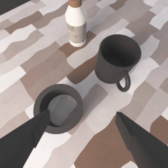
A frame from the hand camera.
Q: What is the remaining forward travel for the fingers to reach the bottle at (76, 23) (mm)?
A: 184 millimeters
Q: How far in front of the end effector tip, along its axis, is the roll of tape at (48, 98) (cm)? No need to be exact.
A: 13 centimeters
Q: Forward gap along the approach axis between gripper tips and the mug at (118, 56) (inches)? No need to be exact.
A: 8 inches
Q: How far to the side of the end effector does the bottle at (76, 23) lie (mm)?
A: left: 18 millimeters
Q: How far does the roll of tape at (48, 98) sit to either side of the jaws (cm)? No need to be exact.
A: left: 8 centimeters
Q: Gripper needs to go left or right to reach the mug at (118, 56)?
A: right
